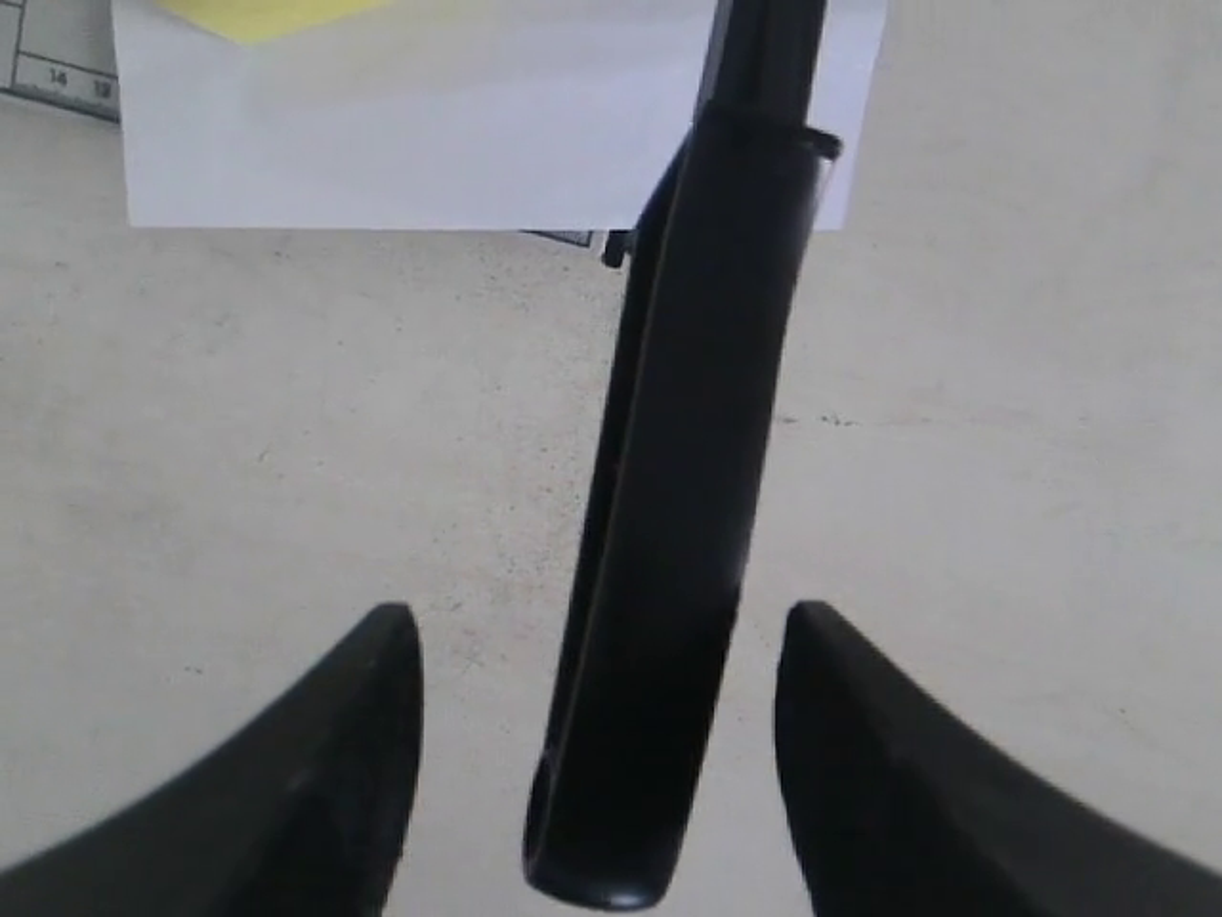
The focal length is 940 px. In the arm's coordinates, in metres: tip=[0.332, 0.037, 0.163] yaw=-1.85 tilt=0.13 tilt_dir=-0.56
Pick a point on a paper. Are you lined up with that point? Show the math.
Paper: pixel (413, 113)
Going straight down, the gripper lands at: (604, 668)
Gap right in the picture ≈ -0.043 m
Gap up in the picture ≈ 0.076 m
Picture right, in the arm's axes = (cos(yaw), sin(yaw)) = (cos(-1.85), sin(-1.85)) = (-0.276, -0.961)
Picture up, in the arm's axes = (-sin(yaw), cos(yaw)) = (0.961, -0.276)
Move = gap right · picture right + gap up · picture up = -0.043 · (-0.276, -0.961) + 0.076 · (0.961, -0.276) = (0.085, 0.020) m
Goal = tip + move = (0.332, 0.037) + (0.085, 0.020) = (0.417, 0.057) m
Distance to move = √(0.085² + 0.020²) = 0.087 m
Lined up (within 0.02 m)? 0.087 ≥ 0.02, so no
